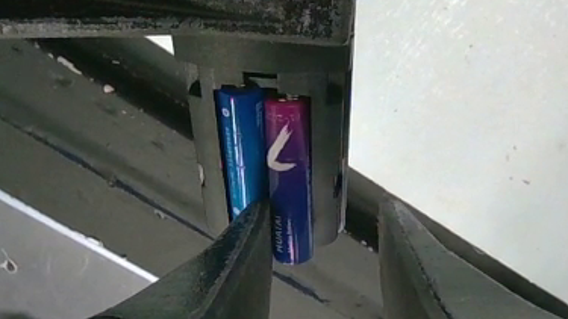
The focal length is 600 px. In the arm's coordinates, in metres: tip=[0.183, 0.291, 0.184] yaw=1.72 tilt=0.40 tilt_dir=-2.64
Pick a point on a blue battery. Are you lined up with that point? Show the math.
Blue battery: at (238, 103)
Spot straight below the gripper: (325, 208)
Offset right in the picture ≈ -0.017 m
Offset up in the picture ≈ 0.033 m
Picture right, in the arm's axes = (cos(yaw), sin(yaw)) = (cos(1.72), sin(1.72)) = (-0.149, 0.989)
Picture up, in the arm's axes = (-sin(yaw), cos(yaw)) = (-0.989, -0.149)
Move = offset right * picture right + offset up * picture up = -0.017 * (-0.149, 0.989) + 0.033 * (-0.989, -0.149) = (-0.030, -0.022) m
New position = tip + move = (0.183, 0.291) + (-0.030, -0.022) = (0.153, 0.269) m
Distance to move = sqrt((-0.030)^2 + (-0.022)^2) = 0.037 m
Lined up (within 0.02 m)? 0.037 >= 0.02, so no
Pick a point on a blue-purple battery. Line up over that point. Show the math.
Blue-purple battery: at (285, 114)
Spot straight below the gripper: (325, 208)
Offset right in the picture ≈ -0.008 m
Offset up in the picture ≈ 0.029 m
Picture right, in the arm's axes = (cos(yaw), sin(yaw)) = (cos(1.72), sin(1.72)) = (-0.149, 0.989)
Picture up, in the arm's axes = (-sin(yaw), cos(yaw)) = (-0.989, -0.149)
Move = offset right * picture right + offset up * picture up = -0.008 * (-0.149, 0.989) + 0.029 * (-0.989, -0.149) = (-0.027, -0.012) m
New position = tip + move = (0.183, 0.291) + (-0.027, -0.012) = (0.156, 0.279) m
Distance to move = sqrt((-0.027)^2 + (-0.012)^2) = 0.030 m
Lined up before the move (within 0.02 m)? 0.030 >= 0.02, so no
